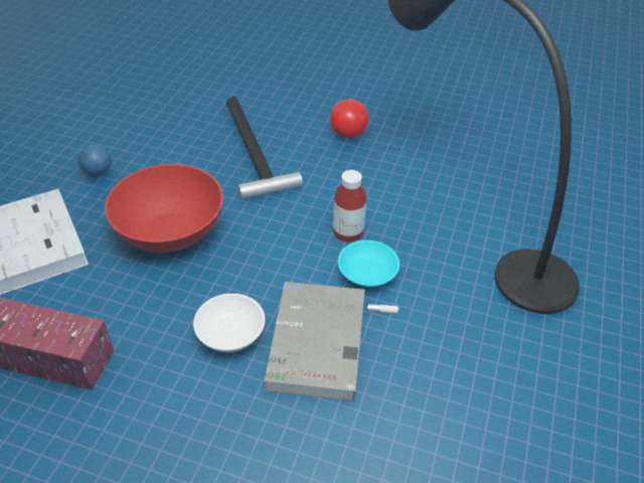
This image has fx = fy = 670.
**Relative to the camera, is the hammer at [259, 160] farther off than the bowl at [228, 322]? Yes or no?**
yes

**Tell me if the ball at [95, 160] is beyond 210 centimetres from the camera. Yes or no?**
no

**Which is farther from the spot the photo was taken from, pixel [143, 280] or pixel [584, 152]?**
Pixel [584, 152] lies farther out.

**Straight-line distance, the hammer at [259, 160] to pixel [564, 293] (centimetres)?**
Just about 56.6 centimetres.

**In terms of distance to the camera, which is greater: pixel [564, 293] or pixel [482, 188]?**
Pixel [482, 188] is farther.

**how far apart the ball at [95, 160] and the bowl at [228, 322]
(in centimetres)**
41.6 centimetres

**Would pixel [345, 268] be more than 50 centimetres from the camera in this shot? Yes or no?**
yes

